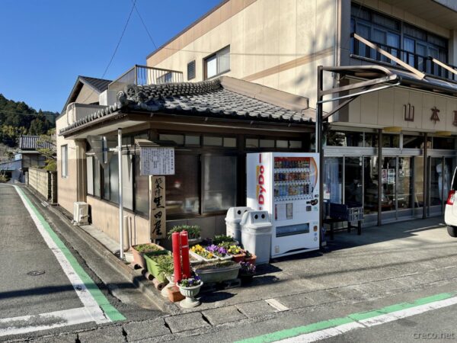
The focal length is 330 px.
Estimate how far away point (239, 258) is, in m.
5.934
